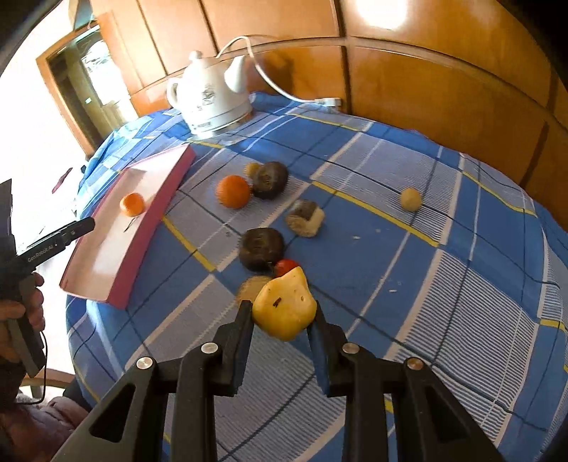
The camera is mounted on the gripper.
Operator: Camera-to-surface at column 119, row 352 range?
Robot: 0.171 m.
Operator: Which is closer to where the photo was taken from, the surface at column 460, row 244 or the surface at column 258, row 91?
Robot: The surface at column 460, row 244.
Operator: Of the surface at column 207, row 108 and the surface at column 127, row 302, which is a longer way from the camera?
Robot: The surface at column 207, row 108, I'd say.
